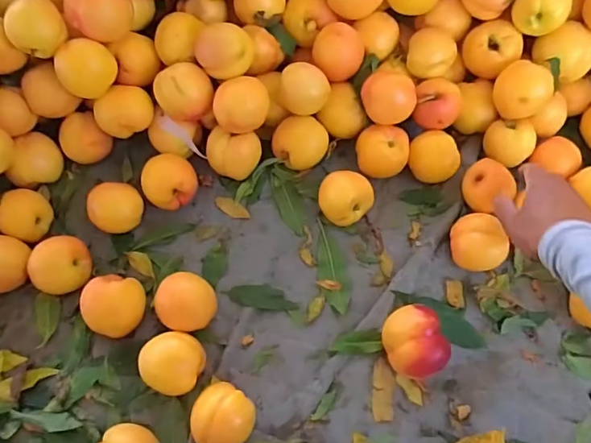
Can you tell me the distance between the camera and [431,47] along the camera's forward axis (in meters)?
0.589

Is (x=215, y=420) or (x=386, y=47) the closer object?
(x=215, y=420)

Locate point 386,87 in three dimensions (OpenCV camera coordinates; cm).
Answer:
(10.2, -15.0, 56.1)

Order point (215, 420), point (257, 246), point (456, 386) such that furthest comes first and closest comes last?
point (257, 246)
point (456, 386)
point (215, 420)

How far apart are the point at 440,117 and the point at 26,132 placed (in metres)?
0.485

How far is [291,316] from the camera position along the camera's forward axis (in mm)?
561

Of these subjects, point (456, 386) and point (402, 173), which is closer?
point (456, 386)

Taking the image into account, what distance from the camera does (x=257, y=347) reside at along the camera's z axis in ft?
1.816

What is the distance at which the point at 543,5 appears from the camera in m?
0.548

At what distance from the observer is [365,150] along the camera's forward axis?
59.0cm

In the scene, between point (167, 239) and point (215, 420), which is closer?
point (215, 420)

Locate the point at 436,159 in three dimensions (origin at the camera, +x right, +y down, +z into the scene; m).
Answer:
(0.168, -0.075, 0.599)

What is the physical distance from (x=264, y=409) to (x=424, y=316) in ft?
0.632

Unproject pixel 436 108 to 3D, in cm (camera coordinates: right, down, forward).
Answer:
(16.5, -13.2, 58.3)

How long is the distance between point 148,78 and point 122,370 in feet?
1.095

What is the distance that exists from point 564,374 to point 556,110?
30.7cm

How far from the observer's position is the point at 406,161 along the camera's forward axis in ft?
1.925

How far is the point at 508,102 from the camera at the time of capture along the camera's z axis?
0.577 m

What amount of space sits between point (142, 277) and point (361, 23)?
0.392m

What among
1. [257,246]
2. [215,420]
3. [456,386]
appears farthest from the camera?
[257,246]

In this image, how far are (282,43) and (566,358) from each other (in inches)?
18.75

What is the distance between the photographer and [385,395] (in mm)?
525

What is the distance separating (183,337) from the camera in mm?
513
